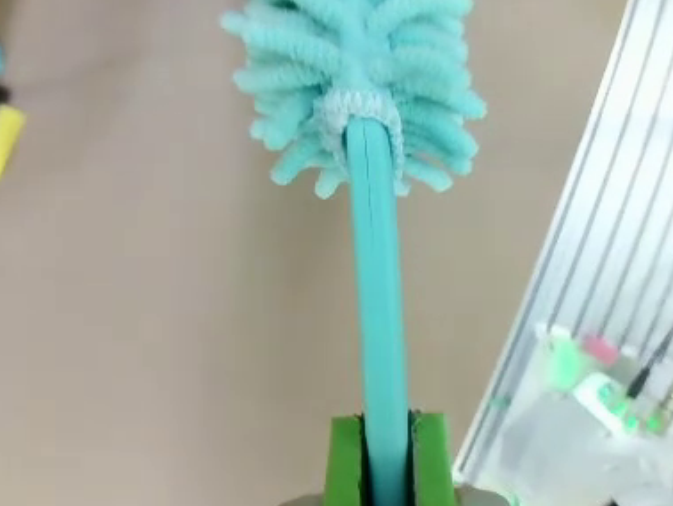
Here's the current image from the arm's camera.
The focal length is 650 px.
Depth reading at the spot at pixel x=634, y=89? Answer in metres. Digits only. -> 0.578
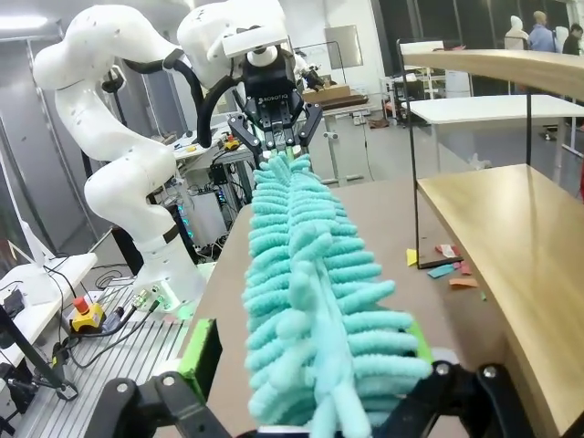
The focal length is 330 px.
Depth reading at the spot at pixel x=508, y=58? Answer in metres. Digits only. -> 0.139
